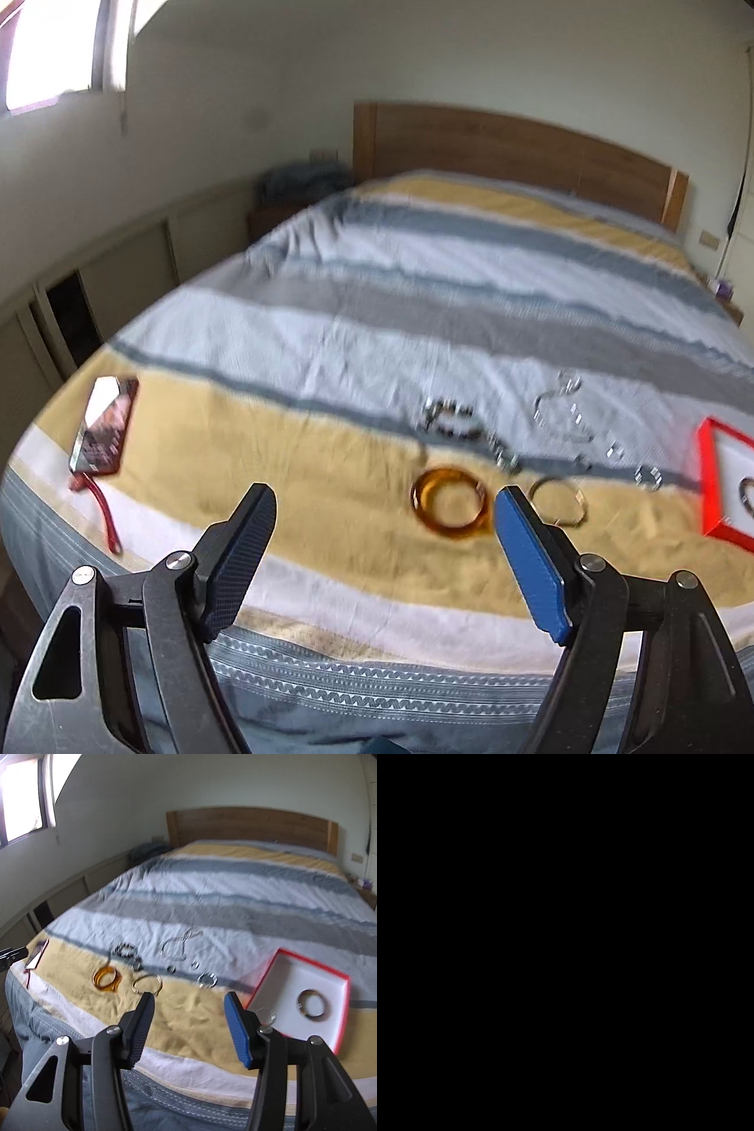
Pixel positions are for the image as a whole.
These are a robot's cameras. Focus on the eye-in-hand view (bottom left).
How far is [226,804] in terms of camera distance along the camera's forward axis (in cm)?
137.8

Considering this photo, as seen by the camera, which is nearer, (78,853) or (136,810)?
(78,853)

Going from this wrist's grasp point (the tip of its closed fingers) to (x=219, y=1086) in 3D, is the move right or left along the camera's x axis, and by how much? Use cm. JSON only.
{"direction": "right", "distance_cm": 4.6}

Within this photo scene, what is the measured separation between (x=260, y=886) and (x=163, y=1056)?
2.659ft

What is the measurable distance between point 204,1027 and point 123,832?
6.900ft

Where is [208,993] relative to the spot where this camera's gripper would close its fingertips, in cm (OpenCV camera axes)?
(3.9, 6.5, 22.8)

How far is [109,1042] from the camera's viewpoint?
0.202 feet

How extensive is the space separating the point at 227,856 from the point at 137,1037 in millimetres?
1478

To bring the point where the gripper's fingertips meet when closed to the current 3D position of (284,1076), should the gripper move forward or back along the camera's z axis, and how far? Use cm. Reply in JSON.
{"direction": "back", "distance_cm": 8.8}

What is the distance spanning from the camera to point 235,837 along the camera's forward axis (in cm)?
155.1

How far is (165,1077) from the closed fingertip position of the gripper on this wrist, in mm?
206

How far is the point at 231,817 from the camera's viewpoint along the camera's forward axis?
4.717 ft

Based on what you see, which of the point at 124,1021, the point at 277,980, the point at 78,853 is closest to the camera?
the point at 124,1021

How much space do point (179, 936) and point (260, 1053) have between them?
0.473m

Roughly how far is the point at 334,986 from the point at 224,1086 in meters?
0.339

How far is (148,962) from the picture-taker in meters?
0.457

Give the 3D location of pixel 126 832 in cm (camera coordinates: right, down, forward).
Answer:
(-71.7, -127.6, 168.7)

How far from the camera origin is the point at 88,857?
1.364 meters

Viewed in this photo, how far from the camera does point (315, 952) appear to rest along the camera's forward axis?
39.8 centimetres

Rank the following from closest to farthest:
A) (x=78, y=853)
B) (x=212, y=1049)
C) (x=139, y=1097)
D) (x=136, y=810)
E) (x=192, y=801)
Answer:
(x=139, y=1097)
(x=212, y=1049)
(x=78, y=853)
(x=192, y=801)
(x=136, y=810)

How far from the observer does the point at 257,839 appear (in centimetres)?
148.0

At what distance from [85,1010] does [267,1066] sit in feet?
1.387

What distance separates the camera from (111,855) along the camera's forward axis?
1.619m

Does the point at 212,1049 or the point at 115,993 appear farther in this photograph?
the point at 115,993

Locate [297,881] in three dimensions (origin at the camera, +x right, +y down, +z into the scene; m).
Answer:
(0.615, -0.350, 0.836)

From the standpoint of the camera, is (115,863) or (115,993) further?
(115,863)

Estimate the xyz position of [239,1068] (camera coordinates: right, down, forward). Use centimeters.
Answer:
(8.4, 20.7, 23.1)
